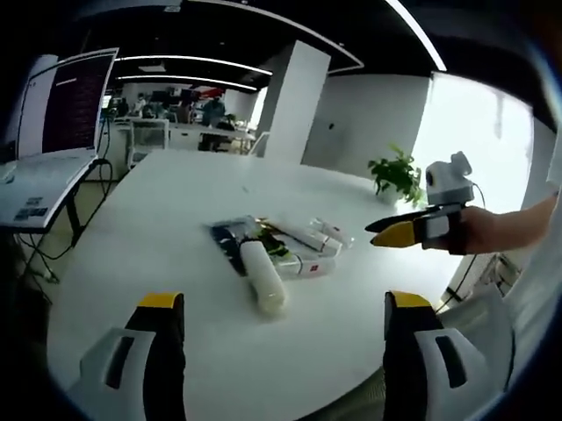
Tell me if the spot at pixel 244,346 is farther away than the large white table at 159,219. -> No
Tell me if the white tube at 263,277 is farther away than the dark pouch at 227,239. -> No
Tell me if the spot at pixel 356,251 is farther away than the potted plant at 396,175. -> No
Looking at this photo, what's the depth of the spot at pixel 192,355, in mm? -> 143 mm
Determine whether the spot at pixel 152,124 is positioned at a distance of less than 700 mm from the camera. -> No
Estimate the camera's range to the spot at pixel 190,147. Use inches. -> 80.5 in
